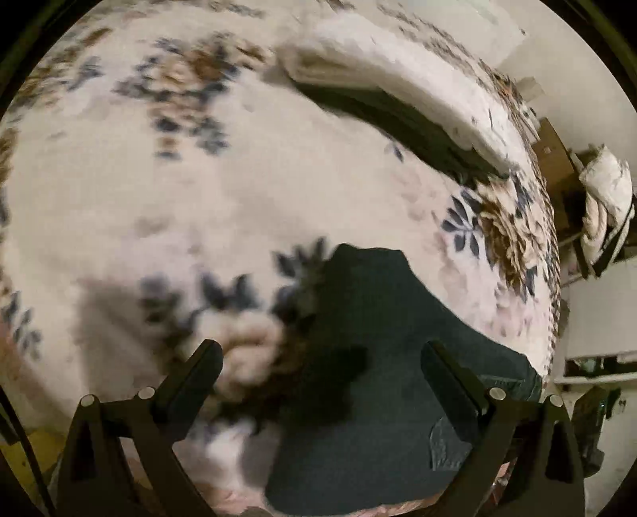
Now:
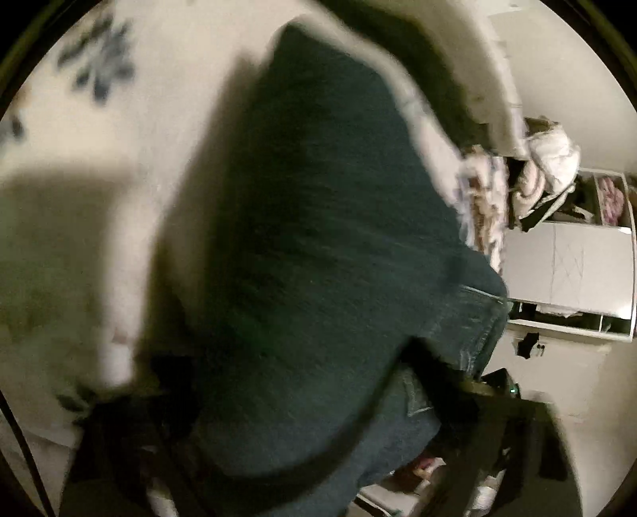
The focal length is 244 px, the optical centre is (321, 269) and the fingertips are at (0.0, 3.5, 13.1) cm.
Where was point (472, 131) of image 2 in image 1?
[473, 161]
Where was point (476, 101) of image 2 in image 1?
[455, 133]
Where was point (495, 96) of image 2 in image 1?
[457, 120]
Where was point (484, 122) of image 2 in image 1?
[471, 147]
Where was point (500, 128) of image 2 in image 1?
[481, 146]
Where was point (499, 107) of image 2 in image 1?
[467, 128]
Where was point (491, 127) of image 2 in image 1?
[476, 148]
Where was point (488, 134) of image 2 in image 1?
[479, 156]
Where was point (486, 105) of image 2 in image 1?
[461, 131]
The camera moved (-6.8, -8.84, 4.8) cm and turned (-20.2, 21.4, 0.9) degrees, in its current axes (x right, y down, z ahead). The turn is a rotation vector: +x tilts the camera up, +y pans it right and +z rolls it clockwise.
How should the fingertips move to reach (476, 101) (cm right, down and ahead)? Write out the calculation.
Same point in image 1: (455, 133)
Lens distortion: too large to triangulate
Depth ≈ 14.7 cm
Right of the camera ≈ 14.0 cm
Down from the camera ≈ -15.3 cm
Offset = (right, down, depth) − fingertips = (14.0, -15.3, 14.7) − (0.0, 3.5, 13.1) = (14.0, -18.8, 1.6) cm
Is that point where the fingertips would close? no
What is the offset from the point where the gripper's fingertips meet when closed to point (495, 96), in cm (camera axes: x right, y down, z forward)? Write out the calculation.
Same point in image 1: (457, 120)
Lens distortion: too large to triangulate
Depth ≈ 12.7 cm
Right of the camera ≈ 14.7 cm
Down from the camera ≈ -14.7 cm
Offset = (right, down, depth) − fingertips = (14.7, -14.7, 12.7) − (0.0, 3.5, 13.1) = (14.7, -18.2, -0.4) cm
Is that point where the fingertips would close? no
